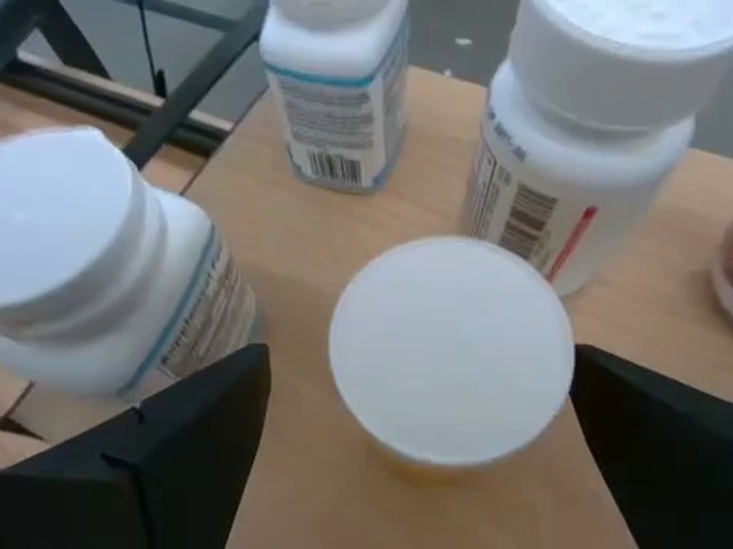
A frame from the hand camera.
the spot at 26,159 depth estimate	0.097 m
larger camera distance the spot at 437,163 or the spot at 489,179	The spot at 437,163
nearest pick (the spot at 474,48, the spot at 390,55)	The spot at 390,55
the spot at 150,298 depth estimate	0.101 m
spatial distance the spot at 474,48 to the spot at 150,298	1.830 m
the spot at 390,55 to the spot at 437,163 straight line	0.054 m
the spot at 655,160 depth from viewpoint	0.109 m
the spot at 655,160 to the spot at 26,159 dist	0.132 m
